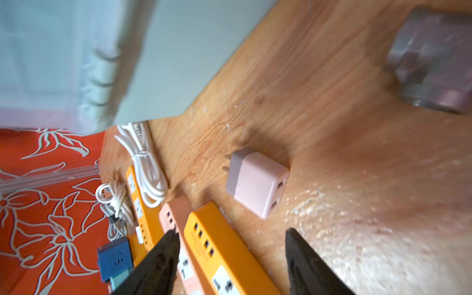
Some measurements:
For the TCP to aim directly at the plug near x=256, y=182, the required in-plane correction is 0.02 metres right and 0.00 metres up.
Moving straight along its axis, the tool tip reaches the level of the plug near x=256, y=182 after 0.04 metres.
